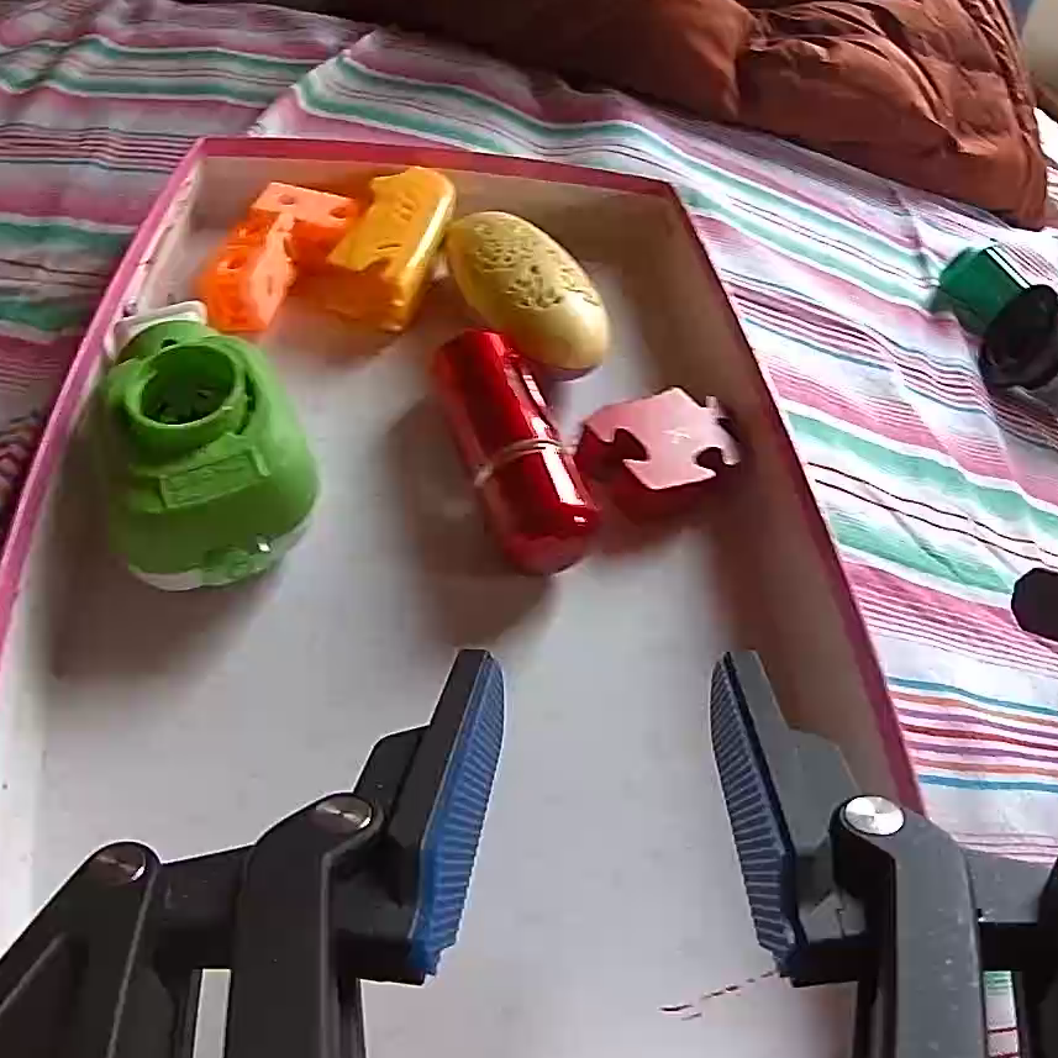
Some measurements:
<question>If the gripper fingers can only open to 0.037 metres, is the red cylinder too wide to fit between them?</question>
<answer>no</answer>
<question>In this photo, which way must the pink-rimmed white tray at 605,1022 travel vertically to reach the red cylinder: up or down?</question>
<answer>up</answer>
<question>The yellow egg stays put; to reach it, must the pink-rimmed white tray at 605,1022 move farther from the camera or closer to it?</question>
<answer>farther</answer>
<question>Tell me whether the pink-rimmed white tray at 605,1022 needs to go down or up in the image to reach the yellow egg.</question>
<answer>up</answer>
